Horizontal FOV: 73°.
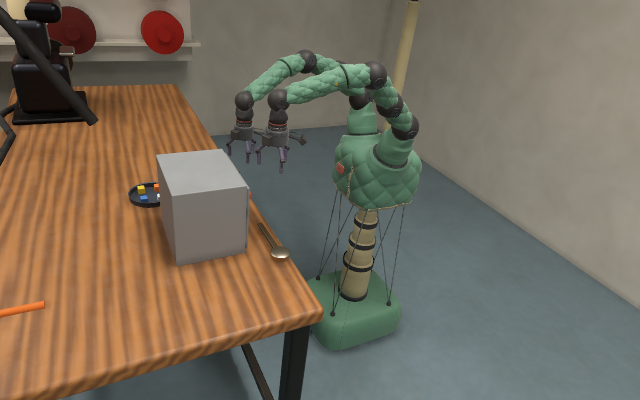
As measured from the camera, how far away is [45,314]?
4.053 feet

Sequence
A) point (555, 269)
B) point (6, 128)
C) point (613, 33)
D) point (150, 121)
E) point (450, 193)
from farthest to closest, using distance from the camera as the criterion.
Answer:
point (450, 193) → point (555, 269) → point (613, 33) → point (150, 121) → point (6, 128)

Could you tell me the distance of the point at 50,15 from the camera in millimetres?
2206

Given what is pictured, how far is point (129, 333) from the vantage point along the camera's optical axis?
1.211 meters

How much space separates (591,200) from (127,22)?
3.806m

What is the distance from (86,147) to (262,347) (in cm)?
137.0

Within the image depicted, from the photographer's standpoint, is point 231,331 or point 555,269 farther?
point 555,269

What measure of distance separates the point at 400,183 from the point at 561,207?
207.0 centimetres

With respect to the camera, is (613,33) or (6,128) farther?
(613,33)

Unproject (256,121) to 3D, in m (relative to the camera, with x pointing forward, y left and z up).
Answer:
(4.883, 0.712, 0.880)

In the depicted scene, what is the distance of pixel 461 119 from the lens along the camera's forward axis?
4.197m

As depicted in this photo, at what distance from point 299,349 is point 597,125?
2767mm

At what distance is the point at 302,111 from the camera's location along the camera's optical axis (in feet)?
16.676

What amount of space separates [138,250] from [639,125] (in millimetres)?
3083

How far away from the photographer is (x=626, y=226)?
299.1 centimetres

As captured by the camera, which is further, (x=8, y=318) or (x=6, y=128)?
(x=6, y=128)

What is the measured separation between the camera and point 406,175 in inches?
78.22

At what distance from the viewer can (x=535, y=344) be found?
8.560ft

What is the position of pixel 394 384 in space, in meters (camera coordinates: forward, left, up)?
(2.258, -0.386, -0.957)

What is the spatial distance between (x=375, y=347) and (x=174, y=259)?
1.403m

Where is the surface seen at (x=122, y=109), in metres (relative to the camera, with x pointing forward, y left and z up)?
(2.622, 1.189, 0.545)

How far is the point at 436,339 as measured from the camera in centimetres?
255.7

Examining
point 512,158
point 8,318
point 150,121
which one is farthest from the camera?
point 512,158
